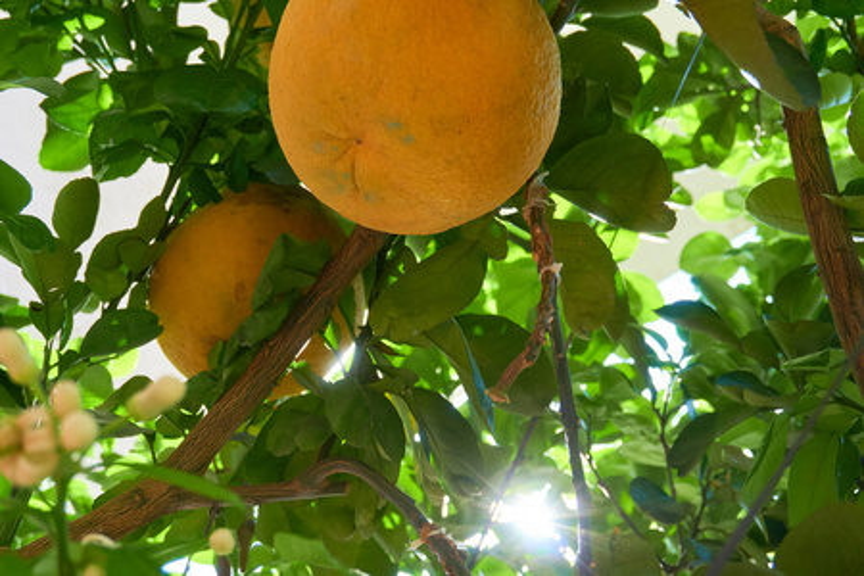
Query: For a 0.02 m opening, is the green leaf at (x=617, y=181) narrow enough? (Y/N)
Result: N
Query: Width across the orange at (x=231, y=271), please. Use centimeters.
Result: 10.0 cm
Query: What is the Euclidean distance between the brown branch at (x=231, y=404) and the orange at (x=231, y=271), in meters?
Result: 0.075 m
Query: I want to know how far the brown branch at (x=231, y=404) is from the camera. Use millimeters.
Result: 677 mm
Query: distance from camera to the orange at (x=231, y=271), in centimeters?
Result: 72.1 cm
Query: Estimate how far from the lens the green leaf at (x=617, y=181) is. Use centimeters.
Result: 69.6 cm
